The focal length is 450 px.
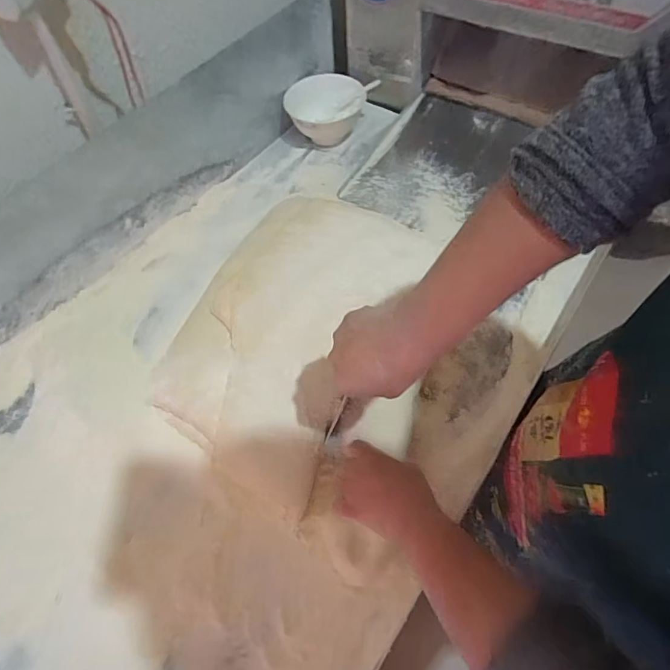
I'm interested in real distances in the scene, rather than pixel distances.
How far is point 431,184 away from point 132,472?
641 millimetres

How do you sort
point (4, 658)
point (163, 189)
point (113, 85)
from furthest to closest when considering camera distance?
point (163, 189) → point (113, 85) → point (4, 658)

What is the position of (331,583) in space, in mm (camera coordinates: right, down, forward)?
(-4, 271, 489)

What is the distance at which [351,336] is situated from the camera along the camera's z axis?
36.8 centimetres

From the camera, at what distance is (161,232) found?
0.73m

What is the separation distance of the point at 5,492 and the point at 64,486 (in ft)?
0.24

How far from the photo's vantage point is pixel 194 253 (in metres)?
0.72

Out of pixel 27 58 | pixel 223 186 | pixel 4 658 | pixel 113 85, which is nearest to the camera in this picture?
pixel 4 658

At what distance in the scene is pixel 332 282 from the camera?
59.9 centimetres

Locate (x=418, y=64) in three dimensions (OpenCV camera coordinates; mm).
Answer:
(153, -494, 810)

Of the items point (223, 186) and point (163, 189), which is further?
point (223, 186)

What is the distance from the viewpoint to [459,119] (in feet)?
2.85

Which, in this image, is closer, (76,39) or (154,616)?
(154,616)

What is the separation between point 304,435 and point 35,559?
1.083 feet

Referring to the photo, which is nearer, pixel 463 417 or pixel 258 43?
pixel 463 417

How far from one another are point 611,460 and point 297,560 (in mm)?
355

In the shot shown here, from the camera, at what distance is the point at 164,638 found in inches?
18.40

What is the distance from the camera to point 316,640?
1.514 feet

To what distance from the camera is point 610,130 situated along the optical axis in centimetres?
24.0

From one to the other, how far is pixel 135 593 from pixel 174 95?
2.034ft

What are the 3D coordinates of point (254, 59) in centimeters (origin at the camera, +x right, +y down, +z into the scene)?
(-13.2, -45.2, 72.9)

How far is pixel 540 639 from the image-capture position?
278 mm

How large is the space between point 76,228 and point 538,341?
65.9cm
